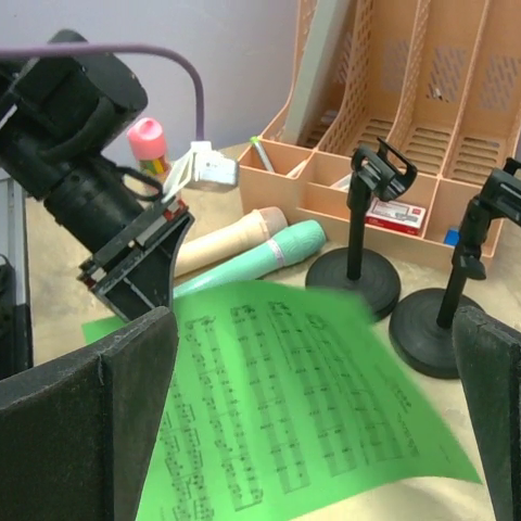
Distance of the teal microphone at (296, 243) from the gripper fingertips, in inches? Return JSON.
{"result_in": 16.4}

